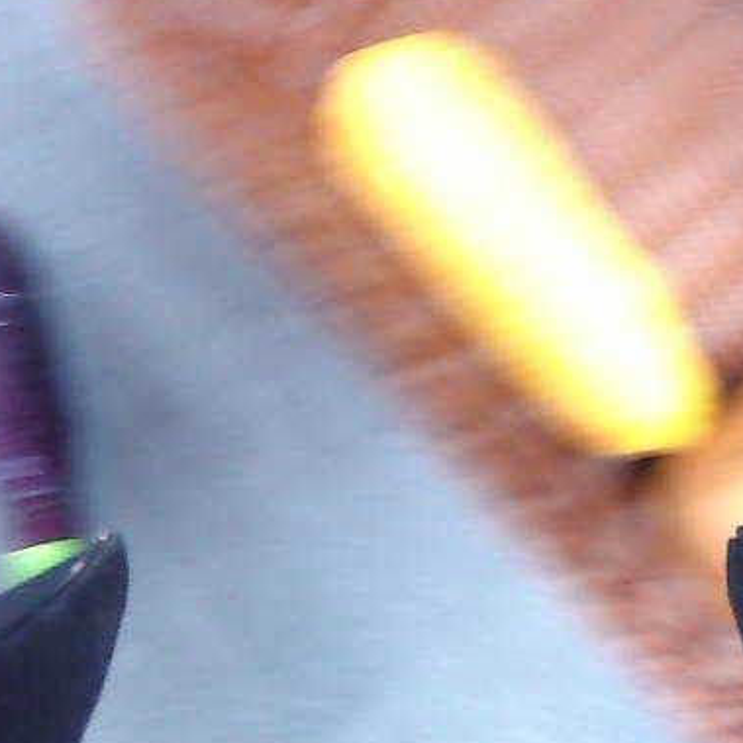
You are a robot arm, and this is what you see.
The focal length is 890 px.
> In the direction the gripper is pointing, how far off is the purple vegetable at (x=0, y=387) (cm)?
20.0 cm
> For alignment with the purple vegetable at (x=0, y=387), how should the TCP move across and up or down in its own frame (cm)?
Left: 16.1 cm; down: 4.8 cm
